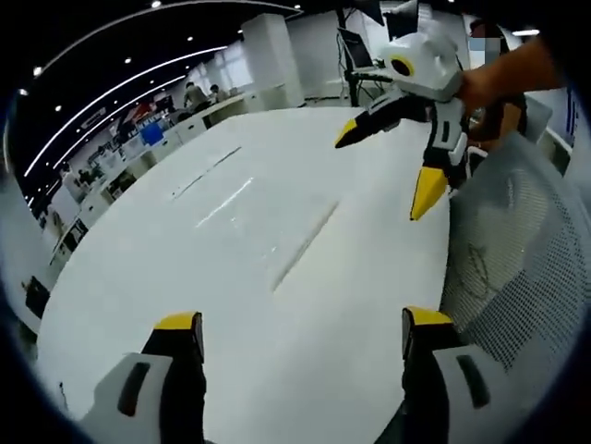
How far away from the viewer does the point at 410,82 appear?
0.467 feet

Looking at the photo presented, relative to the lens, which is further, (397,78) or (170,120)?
(170,120)

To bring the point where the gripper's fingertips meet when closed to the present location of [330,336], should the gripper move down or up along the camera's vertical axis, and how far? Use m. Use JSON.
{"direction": "down", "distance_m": 0.061}

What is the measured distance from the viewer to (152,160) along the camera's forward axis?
1.799 m

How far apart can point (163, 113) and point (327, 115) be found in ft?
16.340

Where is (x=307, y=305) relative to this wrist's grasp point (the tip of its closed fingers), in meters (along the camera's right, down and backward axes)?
(0.010, 0.038, -0.072)

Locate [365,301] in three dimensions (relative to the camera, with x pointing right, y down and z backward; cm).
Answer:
(6.8, 8.2, -18.6)

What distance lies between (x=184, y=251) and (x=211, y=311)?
13.9 centimetres

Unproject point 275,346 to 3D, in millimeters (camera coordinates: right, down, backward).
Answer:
(-25, 125, -169)

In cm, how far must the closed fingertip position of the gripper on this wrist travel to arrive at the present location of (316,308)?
8.1

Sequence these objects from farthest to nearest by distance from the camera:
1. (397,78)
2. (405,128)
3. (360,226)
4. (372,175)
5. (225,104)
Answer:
(225,104)
(405,128)
(372,175)
(360,226)
(397,78)

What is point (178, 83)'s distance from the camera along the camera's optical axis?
13.710ft

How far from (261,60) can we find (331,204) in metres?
4.795

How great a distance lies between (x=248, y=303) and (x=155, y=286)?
186mm

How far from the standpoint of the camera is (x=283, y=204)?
325mm

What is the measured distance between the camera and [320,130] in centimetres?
55.2

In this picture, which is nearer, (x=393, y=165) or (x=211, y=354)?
(x=211, y=354)

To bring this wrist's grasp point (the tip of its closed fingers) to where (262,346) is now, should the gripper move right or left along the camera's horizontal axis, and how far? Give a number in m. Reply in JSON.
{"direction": "left", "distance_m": 0.036}

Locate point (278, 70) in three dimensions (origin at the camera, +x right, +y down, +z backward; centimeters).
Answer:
(-48.0, -331.1, -328.0)

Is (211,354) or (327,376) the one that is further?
(211,354)

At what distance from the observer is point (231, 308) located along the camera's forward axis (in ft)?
0.681

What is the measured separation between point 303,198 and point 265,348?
23.5 centimetres

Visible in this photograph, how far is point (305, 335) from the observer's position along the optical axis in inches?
6.82

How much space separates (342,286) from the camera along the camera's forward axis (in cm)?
20.5

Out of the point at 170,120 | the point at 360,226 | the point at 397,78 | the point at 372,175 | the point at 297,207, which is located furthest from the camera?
the point at 170,120

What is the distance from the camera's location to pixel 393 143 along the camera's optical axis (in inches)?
16.48

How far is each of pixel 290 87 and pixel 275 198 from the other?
420.9 centimetres
